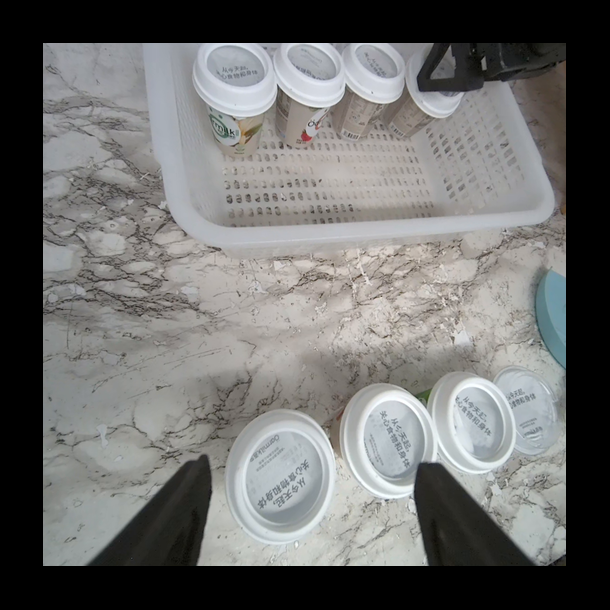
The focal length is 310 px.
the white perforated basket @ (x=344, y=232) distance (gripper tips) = 15.8 cm
